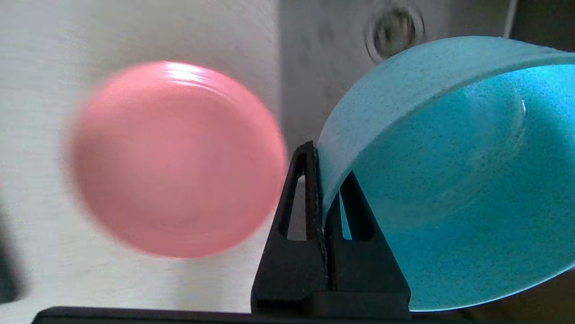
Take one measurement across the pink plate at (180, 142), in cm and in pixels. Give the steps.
Real size ≈ 18.8 cm
Edges: (159, 255), (195, 65)
Size in pixels = √((195 − 159)² + (255 − 65)²) = 193 px
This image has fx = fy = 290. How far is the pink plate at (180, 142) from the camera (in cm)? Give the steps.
Distance from the camera = focal length × real size / size in pixels = 290 × 18.8 / 193 = 28.2 cm
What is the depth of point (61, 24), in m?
0.24
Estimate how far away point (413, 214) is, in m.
0.19
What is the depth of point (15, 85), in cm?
24.3
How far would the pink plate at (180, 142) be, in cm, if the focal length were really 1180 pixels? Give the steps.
Distance from the camera = focal length × real size / size in pixels = 1180 × 18.8 / 193 = 114.9 cm
